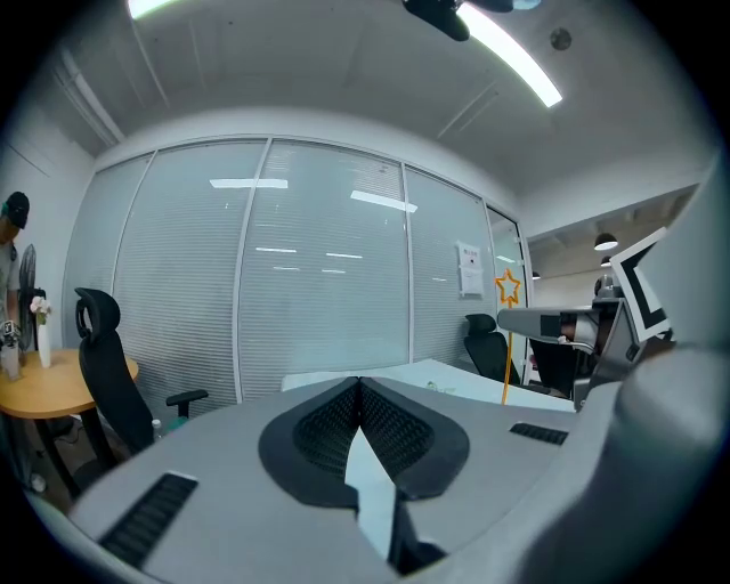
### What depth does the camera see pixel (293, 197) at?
Depth: 100.8 cm.

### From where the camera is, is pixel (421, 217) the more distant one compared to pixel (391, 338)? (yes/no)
yes

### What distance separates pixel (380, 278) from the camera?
114.0 cm from the camera.

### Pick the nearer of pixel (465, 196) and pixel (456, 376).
Pixel (456, 376) is closer to the camera.

